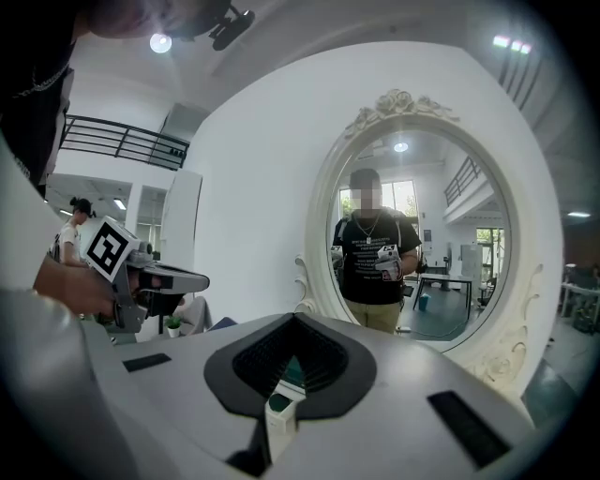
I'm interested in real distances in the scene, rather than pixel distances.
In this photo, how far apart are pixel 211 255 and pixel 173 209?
0.632 meters

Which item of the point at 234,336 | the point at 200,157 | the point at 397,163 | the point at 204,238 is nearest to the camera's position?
the point at 234,336

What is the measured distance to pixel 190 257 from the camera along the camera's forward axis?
1.081 metres

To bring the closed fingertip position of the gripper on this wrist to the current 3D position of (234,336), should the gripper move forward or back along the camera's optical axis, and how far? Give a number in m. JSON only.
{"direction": "back", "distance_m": 0.035}

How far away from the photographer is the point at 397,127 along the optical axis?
0.258 m

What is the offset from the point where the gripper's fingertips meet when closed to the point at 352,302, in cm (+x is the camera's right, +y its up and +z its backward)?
(14.5, -10.0, -22.5)

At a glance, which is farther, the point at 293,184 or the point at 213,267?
the point at 213,267

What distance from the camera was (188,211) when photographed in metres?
1.072

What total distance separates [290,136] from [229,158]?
1.756ft

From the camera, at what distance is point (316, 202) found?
1.190 ft

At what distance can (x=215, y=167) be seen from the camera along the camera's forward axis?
94.4 centimetres

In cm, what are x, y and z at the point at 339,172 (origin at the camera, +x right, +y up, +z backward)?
(11.1, 18.5, -34.2)

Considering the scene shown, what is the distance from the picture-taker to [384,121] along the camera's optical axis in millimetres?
256

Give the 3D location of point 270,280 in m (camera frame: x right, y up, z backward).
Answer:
(-0.098, -0.140, -0.498)

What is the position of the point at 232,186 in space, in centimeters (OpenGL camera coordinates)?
(-36.8, 31.5, -72.4)

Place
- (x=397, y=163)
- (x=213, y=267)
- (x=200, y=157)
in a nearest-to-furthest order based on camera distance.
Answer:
(x=397, y=163), (x=213, y=267), (x=200, y=157)

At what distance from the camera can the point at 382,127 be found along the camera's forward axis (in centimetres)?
27.1

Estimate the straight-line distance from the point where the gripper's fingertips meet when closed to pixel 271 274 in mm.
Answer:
404

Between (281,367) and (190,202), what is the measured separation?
4.761ft

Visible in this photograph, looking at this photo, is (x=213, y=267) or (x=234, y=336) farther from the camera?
(x=213, y=267)

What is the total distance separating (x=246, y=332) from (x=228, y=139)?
1.254 metres

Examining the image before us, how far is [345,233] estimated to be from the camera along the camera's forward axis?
35.1cm

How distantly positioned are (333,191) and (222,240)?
2.140 ft

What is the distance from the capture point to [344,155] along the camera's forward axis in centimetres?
32.5

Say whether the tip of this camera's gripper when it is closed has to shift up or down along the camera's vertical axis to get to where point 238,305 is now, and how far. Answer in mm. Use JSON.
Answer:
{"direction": "down", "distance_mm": 250}

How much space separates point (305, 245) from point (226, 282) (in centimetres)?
54.9

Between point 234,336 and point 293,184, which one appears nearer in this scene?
point 234,336
